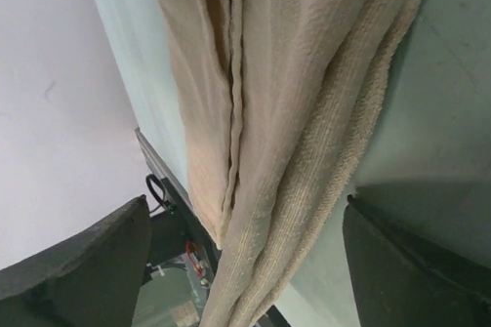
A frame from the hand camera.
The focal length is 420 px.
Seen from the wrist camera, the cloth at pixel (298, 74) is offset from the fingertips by 1.3 cm right.
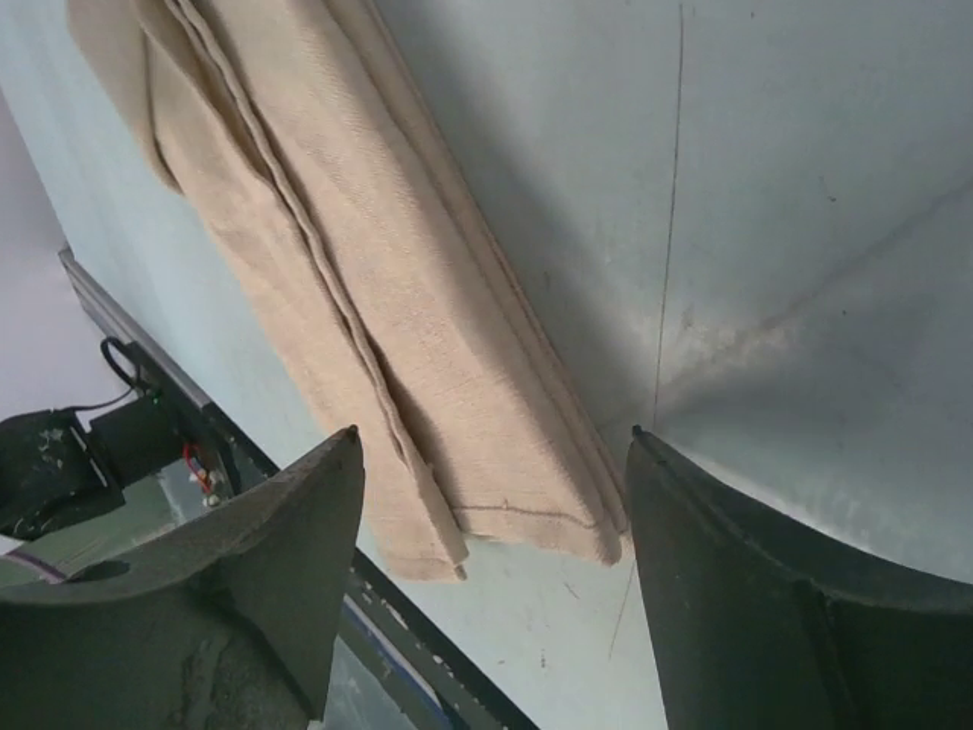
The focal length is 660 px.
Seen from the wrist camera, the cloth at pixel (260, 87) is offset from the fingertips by 7.3 cm left.
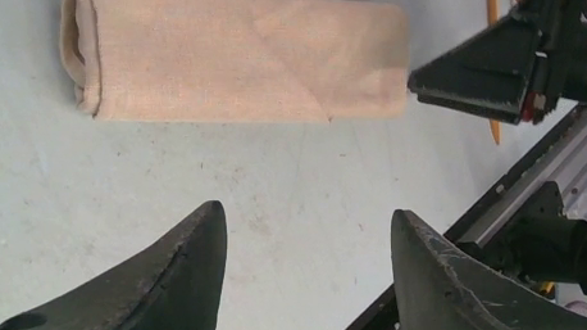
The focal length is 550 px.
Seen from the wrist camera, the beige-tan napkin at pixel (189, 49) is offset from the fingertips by 7.0 cm left.
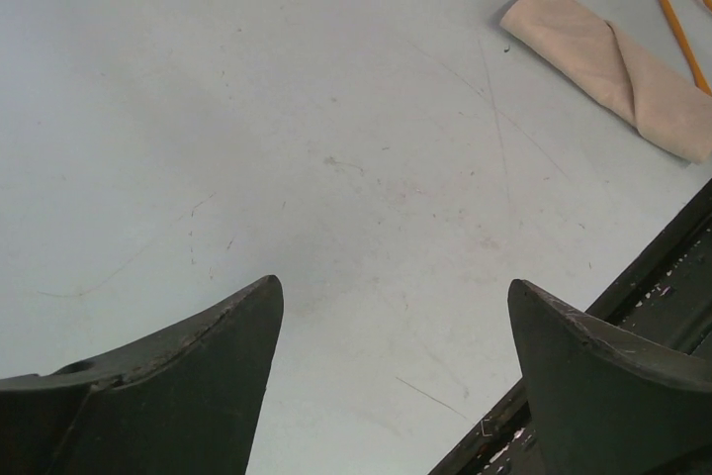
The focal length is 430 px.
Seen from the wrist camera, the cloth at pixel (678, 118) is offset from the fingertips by 29.2 cm right.
